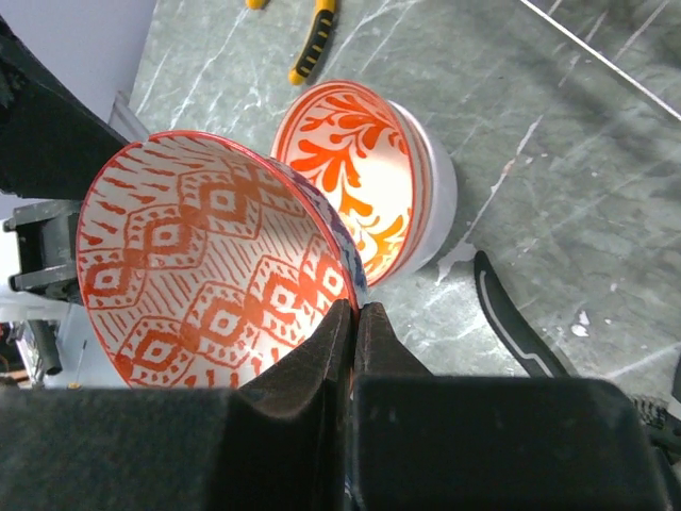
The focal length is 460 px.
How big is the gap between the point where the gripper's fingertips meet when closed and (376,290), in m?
0.18

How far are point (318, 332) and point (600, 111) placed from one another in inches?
7.91

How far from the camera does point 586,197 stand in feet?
0.75

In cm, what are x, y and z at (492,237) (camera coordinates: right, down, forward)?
(9.0, -1.0, 26.7)

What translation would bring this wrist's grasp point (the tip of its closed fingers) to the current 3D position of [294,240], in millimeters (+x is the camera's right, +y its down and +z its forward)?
(-24, -24, 28)

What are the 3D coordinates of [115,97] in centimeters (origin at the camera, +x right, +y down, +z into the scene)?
(-29.5, -20.8, 63.0)

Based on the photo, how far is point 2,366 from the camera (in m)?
1.22

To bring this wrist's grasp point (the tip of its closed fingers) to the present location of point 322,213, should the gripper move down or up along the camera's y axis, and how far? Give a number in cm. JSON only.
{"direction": "up", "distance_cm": 3.0}

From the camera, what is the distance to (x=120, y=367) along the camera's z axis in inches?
7.41

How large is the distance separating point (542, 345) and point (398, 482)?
23.9 centimetres

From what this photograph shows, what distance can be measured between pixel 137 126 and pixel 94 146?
45.2cm

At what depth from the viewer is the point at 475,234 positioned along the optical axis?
0.901ft

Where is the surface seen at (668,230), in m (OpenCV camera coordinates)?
(0.155, -0.012, 0.204)

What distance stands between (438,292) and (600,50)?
0.16 m

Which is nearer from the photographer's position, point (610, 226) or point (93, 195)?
point (93, 195)

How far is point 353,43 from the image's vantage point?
34.4 centimetres

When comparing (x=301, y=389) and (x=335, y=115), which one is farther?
(x=335, y=115)

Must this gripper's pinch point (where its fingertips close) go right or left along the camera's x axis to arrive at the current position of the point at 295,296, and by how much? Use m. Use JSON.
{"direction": "left", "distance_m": 0.024}

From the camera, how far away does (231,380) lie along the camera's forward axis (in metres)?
0.19

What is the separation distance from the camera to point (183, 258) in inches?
7.45

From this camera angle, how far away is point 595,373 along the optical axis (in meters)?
0.23

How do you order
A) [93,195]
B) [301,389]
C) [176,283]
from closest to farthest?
[301,389] → [93,195] → [176,283]

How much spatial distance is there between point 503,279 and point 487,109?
10.2cm

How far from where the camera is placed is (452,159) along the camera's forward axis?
286 mm

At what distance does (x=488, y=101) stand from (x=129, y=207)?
0.670ft

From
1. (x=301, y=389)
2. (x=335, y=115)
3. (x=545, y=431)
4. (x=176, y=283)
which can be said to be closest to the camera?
(x=545, y=431)
